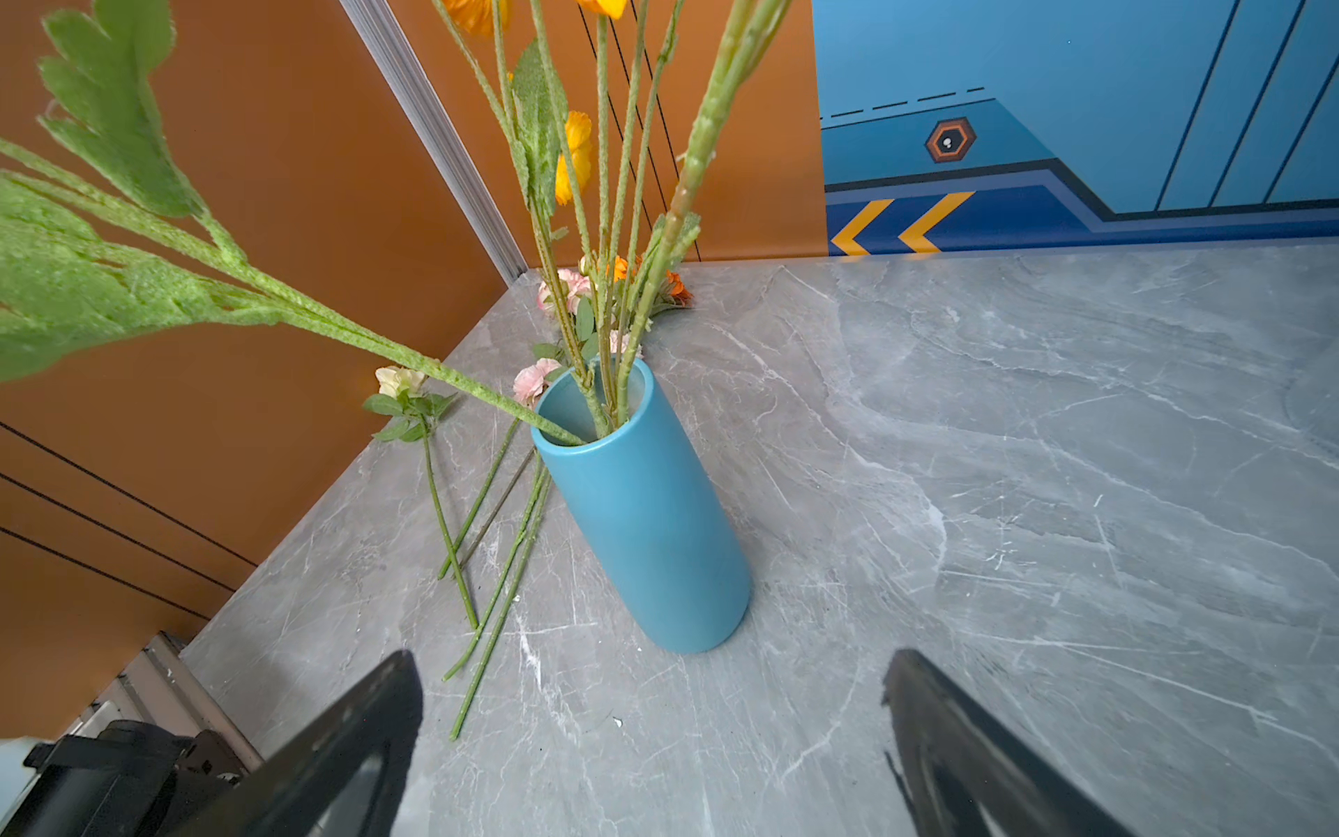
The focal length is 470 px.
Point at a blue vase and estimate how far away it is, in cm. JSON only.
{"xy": [634, 483], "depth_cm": 24.1}
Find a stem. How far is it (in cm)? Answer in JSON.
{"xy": [453, 565], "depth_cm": 47.4}
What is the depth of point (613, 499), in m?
0.24
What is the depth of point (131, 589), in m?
0.56
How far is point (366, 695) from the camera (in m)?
0.08
